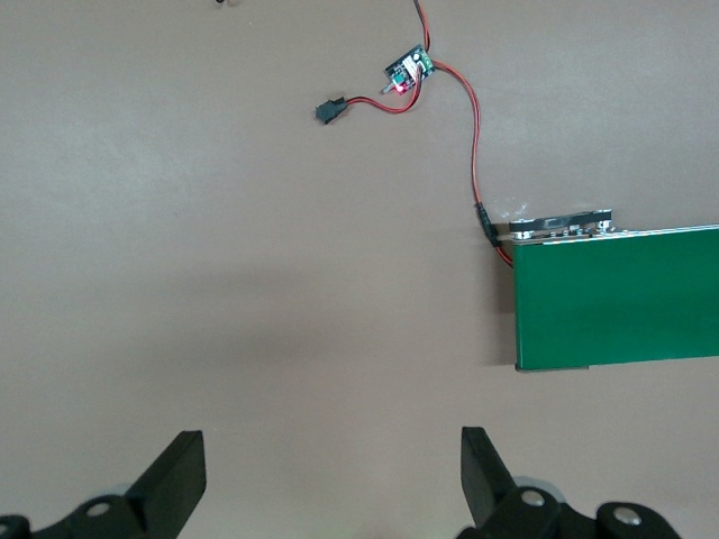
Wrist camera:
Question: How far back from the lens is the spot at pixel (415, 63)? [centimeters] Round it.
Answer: 51 cm.

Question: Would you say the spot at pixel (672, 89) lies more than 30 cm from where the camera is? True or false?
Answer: True.

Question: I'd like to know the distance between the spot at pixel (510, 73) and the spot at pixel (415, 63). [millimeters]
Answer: 114 mm.

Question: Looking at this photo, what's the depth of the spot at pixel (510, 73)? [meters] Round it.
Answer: 0.51 m.

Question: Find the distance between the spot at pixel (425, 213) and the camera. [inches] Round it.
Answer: 22 in.

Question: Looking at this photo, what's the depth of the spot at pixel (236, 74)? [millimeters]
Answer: 530 mm.

